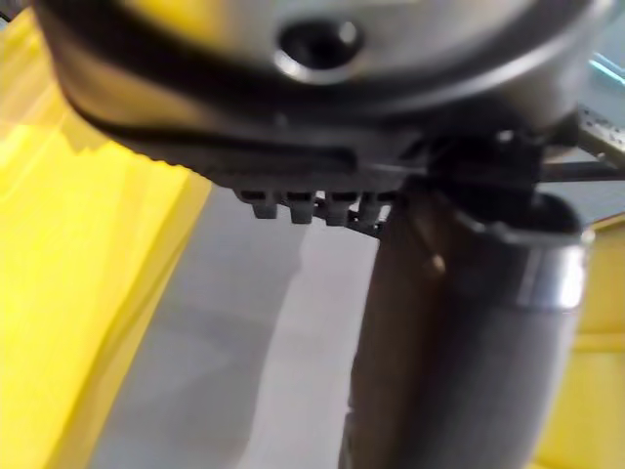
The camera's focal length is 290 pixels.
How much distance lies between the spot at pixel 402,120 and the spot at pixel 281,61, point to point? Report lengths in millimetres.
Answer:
21
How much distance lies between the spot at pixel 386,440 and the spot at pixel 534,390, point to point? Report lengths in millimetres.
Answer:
30
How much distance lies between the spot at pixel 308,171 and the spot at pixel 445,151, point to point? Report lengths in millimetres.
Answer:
27
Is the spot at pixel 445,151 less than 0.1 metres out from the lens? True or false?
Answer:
true
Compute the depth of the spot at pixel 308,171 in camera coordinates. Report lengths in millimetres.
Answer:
62
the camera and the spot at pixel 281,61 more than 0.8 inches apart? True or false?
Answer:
true
